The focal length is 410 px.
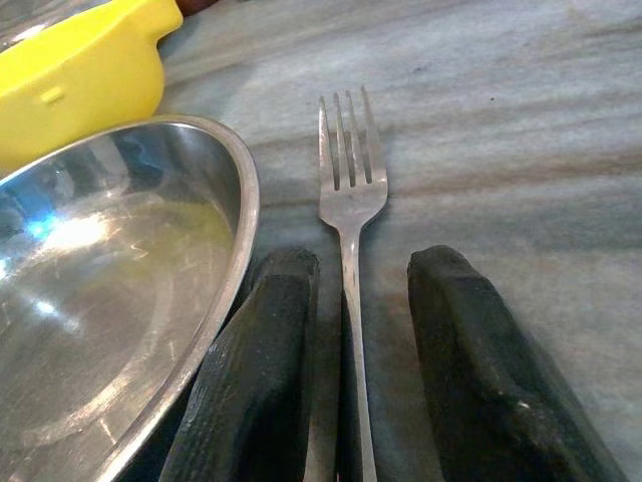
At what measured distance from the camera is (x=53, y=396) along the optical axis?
0.379ft

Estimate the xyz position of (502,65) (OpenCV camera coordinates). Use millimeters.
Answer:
(67, -63, 151)

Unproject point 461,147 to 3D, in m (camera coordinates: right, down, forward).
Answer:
(0.044, -0.028, 0.128)

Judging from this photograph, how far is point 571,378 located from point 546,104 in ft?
0.30

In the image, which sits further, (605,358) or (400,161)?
(400,161)

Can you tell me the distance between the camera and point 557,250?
9.5 centimetres

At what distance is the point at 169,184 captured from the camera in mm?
152

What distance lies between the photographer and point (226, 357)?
63 millimetres

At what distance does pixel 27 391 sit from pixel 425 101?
0.16 m

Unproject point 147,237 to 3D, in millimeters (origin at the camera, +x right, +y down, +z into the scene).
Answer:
(-63, 1, 147)

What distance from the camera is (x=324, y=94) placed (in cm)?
17.8

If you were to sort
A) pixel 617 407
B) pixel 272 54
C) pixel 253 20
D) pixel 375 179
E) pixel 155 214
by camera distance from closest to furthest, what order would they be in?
1. pixel 617 407
2. pixel 375 179
3. pixel 155 214
4. pixel 272 54
5. pixel 253 20

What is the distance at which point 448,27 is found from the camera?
0.18m

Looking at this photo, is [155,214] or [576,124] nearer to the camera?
[576,124]

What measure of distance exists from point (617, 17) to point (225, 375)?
17.9 cm

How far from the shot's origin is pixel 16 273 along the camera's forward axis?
0.499 feet

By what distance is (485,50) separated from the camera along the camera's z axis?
16.1cm

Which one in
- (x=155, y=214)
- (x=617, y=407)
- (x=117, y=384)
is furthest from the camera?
(x=155, y=214)

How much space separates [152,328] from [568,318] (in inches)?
4.17

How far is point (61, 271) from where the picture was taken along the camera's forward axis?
0.483 feet

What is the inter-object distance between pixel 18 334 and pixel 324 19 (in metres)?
0.22

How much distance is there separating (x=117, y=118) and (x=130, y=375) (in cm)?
12.0

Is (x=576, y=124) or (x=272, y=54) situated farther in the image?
(x=272, y=54)
